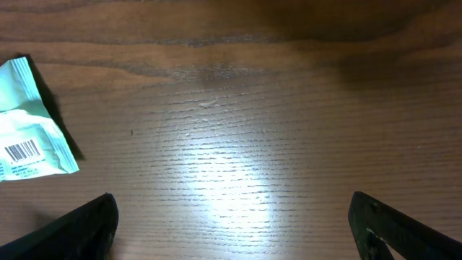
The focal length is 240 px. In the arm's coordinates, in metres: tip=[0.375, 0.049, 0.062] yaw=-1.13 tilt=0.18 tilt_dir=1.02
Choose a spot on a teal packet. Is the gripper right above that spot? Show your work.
Teal packet: pixel (36, 154)
Going straight down, the gripper lands at: (239, 149)
Offset right in the picture ≈ -0.147 m
Offset up in the picture ≈ -0.006 m
Picture right, in the arm's axes = (cos(yaw), sin(yaw)) = (cos(-1.13), sin(-1.13)) = (0.427, -0.904)
Picture up, in the arm's axes = (-sin(yaw), cos(yaw)) = (0.904, 0.427)
Move = offset right * picture right + offset up * picture up = -0.147 * (0.427, -0.904) + (-0.006) * (0.904, 0.427) = (-0.068, 0.130) m
Goal = tip + move = (0.375, 0.049) + (-0.068, 0.130) = (0.307, 0.179) m
Length of the move = sqrt((-0.068)^2 + 0.130^2) = 0.147 m
Lined up (within 0.02 m)? 0.147 >= 0.02, so no
